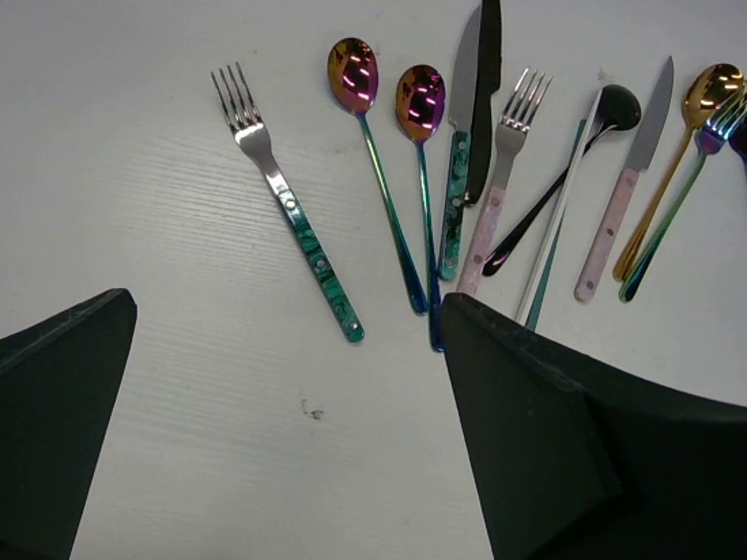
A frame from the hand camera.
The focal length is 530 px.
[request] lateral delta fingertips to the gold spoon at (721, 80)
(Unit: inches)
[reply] 13.1 inches to the right.
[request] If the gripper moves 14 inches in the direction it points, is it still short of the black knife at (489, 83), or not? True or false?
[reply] False.
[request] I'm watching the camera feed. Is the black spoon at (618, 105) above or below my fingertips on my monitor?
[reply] Above.
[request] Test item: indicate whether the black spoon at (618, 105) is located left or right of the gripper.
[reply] Right.
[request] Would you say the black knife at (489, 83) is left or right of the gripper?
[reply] Right.
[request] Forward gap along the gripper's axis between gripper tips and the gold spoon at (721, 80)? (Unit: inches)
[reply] Around 11.1 inches.
